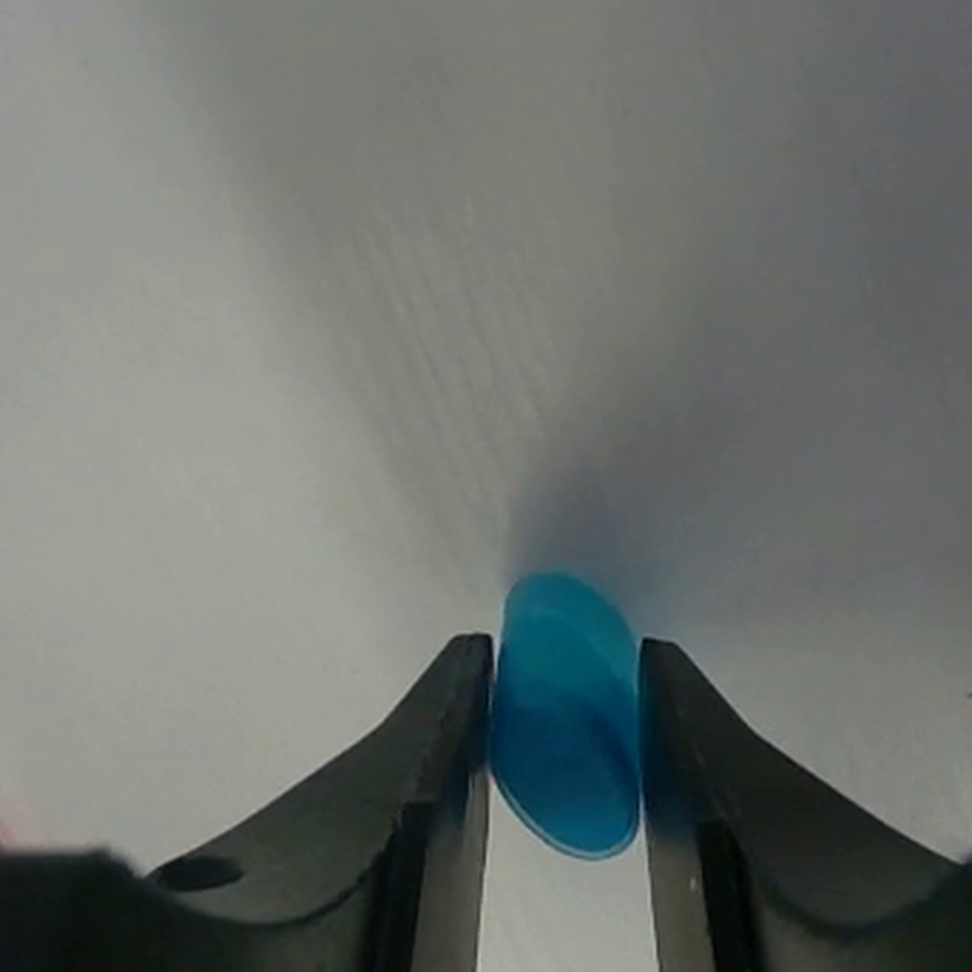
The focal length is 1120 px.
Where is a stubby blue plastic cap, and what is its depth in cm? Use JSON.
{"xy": [569, 666], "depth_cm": 14.1}
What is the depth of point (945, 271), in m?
0.13
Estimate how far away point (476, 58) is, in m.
0.13
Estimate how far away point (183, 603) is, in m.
0.17
